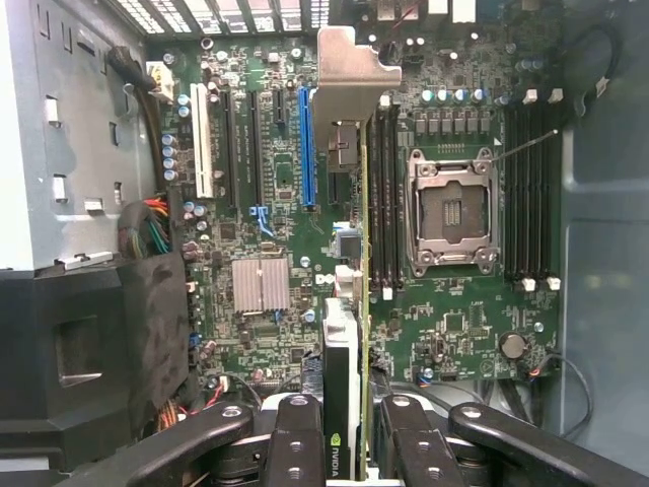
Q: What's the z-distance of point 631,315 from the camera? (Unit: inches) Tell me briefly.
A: Depth: 10 in.
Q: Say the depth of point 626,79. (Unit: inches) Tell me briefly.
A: Close to 10 in.
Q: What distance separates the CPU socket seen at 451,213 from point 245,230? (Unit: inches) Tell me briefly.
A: approx 7 in
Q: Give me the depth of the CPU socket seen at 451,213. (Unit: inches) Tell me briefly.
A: Roughly 13 in from the viewpoint.
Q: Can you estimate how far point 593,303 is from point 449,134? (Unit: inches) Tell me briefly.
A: 7 in or so.
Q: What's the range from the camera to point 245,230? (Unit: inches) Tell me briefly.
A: It's 13 in away.
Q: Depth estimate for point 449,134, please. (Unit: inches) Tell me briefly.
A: The depth is 13 in.
